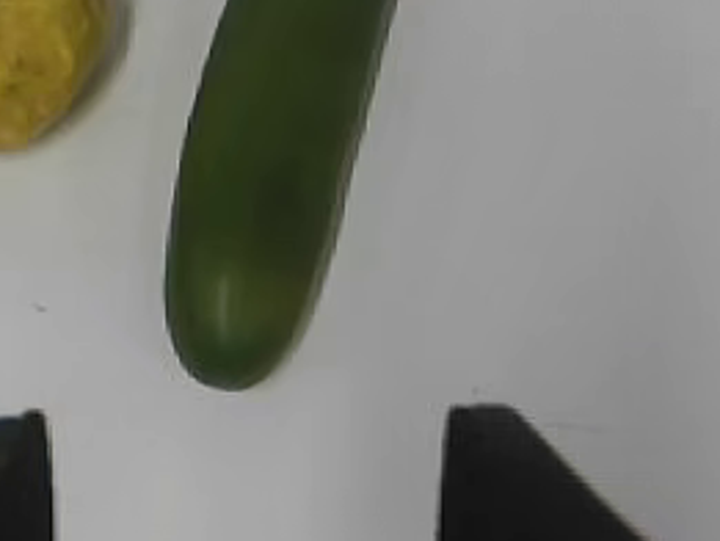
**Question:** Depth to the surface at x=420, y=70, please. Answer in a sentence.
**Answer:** The surface at x=420, y=70 has a depth from the camera of 413 mm.

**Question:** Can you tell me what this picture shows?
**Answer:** A long dark green vegetable that looks like a cucumber lies on a pale surface, with part of a bumpy yellow object at the upper left and two dark gripper fingers at the bottom.

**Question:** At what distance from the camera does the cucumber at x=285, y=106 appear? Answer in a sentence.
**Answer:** As far as I can tell, the cucumber at x=285, y=106 is 365 mm from the camera.

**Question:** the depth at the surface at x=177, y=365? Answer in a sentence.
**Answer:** The distance between the lens and the surface at x=177, y=365 is 376 mm.

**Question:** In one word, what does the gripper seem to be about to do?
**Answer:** Grasping

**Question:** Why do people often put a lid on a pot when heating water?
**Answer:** A lid traps heat and steam, so the water boils faster.

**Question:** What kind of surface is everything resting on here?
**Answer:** Things are resting on a smooth, plain, light grey or white surface.

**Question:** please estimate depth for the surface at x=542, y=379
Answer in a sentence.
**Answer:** As far as I can tell, the surface at x=542, y=379 is 375 mm from the camera.

